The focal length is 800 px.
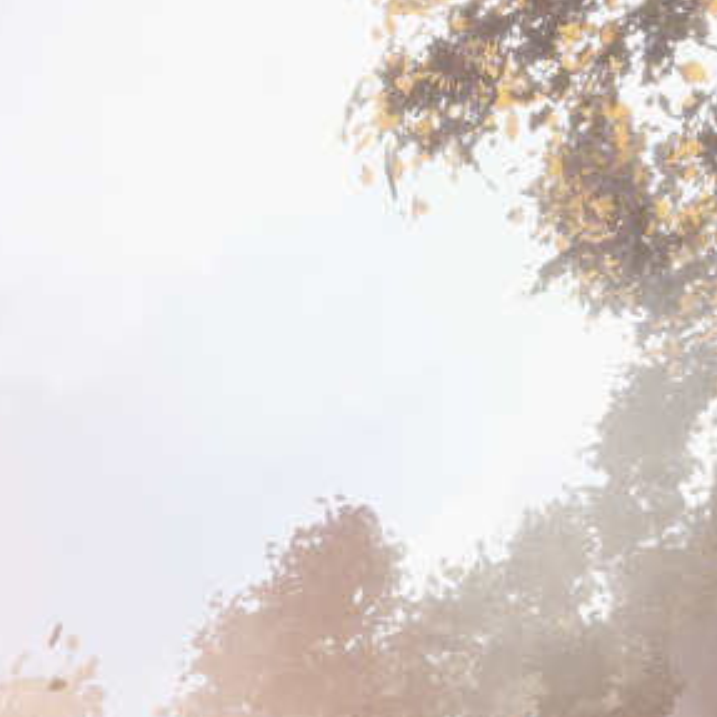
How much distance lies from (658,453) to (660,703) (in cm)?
2181

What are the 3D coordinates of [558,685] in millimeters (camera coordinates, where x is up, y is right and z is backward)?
(-13898, 8797, -36260)

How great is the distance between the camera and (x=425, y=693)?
4918 centimetres

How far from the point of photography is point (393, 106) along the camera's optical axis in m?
26.5

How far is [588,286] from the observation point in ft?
188

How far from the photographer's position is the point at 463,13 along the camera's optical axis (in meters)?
28.5

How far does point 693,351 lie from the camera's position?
5143cm

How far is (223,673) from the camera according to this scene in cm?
6858

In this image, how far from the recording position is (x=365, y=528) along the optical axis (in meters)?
55.3

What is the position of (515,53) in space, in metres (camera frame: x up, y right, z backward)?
(10.21, 5.25, -25.32)

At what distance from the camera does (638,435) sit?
2118 inches

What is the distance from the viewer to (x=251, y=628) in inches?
3019

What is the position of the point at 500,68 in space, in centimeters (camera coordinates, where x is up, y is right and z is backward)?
(985, 483, -2575)
